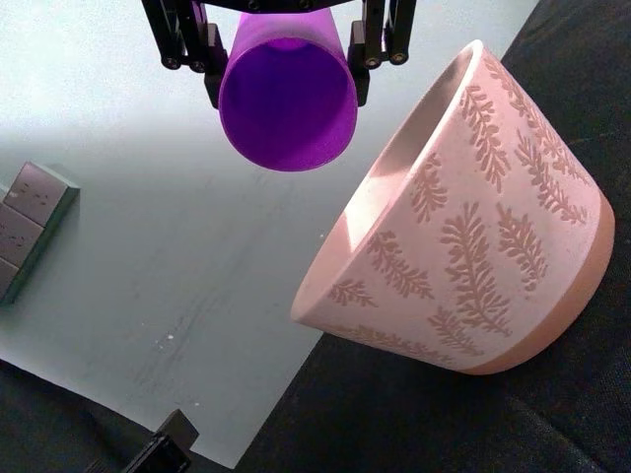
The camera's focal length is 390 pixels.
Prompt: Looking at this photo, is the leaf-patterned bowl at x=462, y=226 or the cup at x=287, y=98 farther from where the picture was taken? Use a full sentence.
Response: Between the leaf-patterned bowl at x=462, y=226 and the cup at x=287, y=98, the greater distance from the camera belongs to the cup.

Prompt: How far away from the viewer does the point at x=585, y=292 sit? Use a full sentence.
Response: The camera is separated from the point at x=585, y=292 by 12.8 cm.

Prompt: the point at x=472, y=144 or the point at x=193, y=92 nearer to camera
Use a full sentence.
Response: Between the point at x=472, y=144 and the point at x=193, y=92, the lens is nearest to the point at x=472, y=144.

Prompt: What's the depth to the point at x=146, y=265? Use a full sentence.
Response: In this image, the depth of the point at x=146, y=265 is roughly 73.9 cm.

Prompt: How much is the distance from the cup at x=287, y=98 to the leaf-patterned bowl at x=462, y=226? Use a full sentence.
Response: The distance from the cup at x=287, y=98 to the leaf-patterned bowl at x=462, y=226 is 10.0 cm.

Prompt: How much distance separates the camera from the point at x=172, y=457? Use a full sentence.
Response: The point at x=172, y=457 appears at a camera distance of 18.0 cm.

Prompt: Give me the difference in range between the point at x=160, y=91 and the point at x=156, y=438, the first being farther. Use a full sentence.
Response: Along the optical axis, the point at x=160, y=91 lies beyond the point at x=156, y=438 by 53.9 cm.

